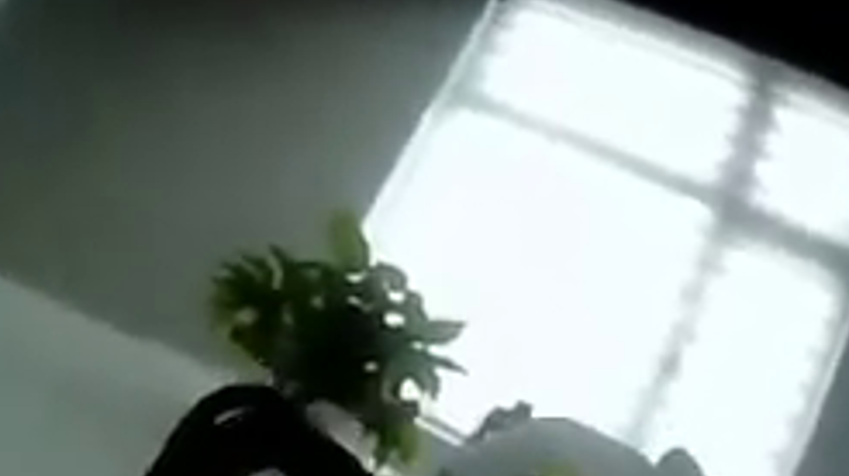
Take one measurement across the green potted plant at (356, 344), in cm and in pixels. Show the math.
Real size ≈ 31.9 cm
Opposite edges: (265, 253), (421, 409)
Size in the image = √((421 - 265)² + (409 - 253)²) = 221 px
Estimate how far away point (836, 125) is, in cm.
238.8
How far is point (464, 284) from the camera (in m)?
2.481
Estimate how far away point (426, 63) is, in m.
2.761
